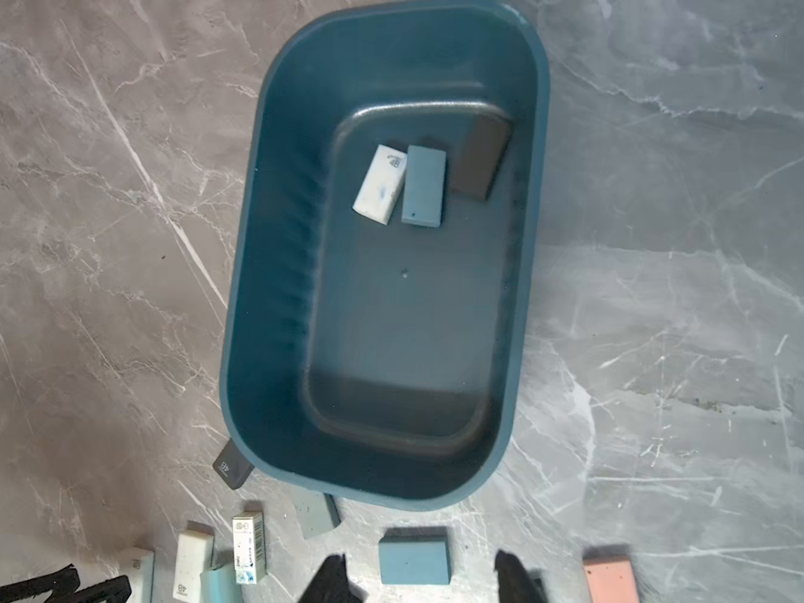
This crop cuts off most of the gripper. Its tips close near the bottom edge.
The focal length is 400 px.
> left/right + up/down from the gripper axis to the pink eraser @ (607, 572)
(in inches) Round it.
right: 4 in, down: 5 in
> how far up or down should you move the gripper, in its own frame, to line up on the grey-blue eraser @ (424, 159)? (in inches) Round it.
up: 3 in
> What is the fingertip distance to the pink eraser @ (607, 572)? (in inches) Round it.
7 in
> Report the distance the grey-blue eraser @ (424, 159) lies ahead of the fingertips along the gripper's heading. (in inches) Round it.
9 in
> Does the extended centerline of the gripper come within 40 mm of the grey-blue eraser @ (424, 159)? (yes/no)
no
